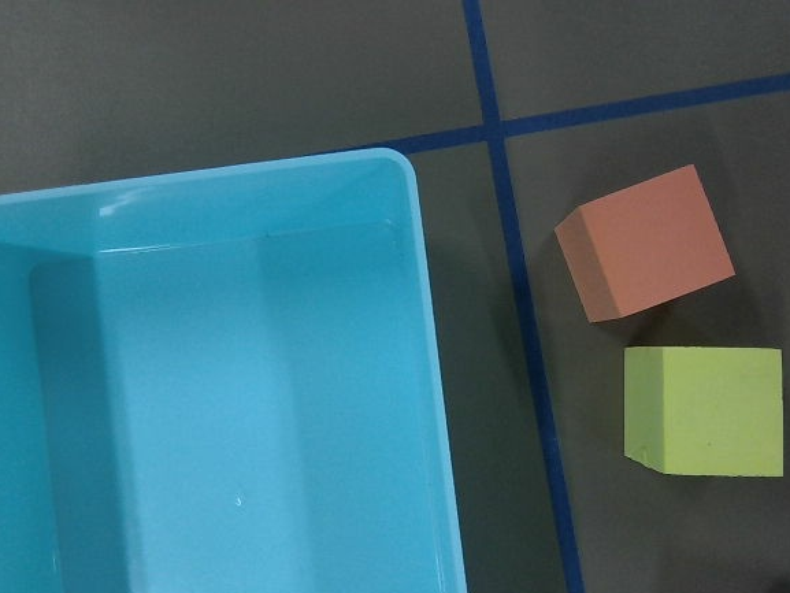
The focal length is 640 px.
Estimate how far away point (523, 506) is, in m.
0.38
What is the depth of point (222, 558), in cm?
37.4
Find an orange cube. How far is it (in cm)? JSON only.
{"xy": [644, 245], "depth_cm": 32.3}
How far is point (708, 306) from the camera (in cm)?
37.9
